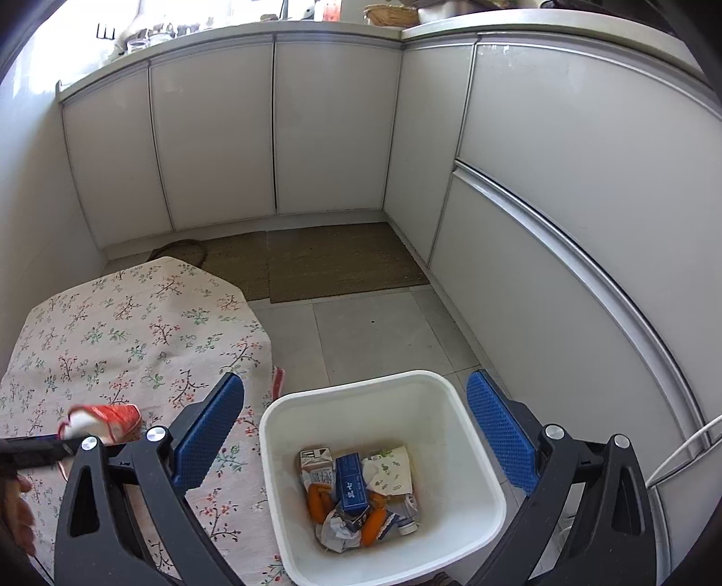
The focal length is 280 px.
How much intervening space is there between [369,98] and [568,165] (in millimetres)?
676

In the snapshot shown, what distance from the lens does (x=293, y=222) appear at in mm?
988

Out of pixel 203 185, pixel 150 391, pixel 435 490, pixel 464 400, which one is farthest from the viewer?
pixel 203 185

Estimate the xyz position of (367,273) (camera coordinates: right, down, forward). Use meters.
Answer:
(0.037, -0.078, 0.867)

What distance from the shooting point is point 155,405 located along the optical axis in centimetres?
24.5

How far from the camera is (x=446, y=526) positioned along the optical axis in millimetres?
273

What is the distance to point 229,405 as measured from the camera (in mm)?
91

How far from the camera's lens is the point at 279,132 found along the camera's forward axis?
0.734 m

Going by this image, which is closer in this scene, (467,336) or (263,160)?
(467,336)

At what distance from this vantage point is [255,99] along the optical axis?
636 mm

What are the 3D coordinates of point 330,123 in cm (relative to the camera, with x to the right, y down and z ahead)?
(-8.0, -55.5, 75.5)

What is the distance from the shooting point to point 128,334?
309mm

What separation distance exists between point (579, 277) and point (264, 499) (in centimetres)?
47.2

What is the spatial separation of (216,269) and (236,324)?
0.531 meters

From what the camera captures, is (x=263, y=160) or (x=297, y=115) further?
(x=263, y=160)

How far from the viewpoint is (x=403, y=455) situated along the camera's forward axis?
400 millimetres

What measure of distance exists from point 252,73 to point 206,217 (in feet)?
1.704
